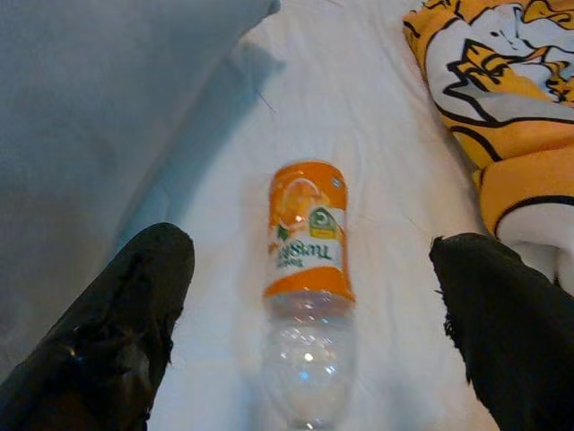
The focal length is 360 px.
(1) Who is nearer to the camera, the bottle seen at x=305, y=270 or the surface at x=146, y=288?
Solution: It's the surface at x=146, y=288.
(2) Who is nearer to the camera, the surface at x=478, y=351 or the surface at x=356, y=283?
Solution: It's the surface at x=478, y=351.
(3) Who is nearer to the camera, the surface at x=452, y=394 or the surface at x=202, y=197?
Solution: It's the surface at x=452, y=394.
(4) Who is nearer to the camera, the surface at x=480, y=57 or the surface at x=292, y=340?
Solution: It's the surface at x=292, y=340.
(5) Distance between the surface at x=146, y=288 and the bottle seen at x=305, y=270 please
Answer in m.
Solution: Roughly 0.141 m.
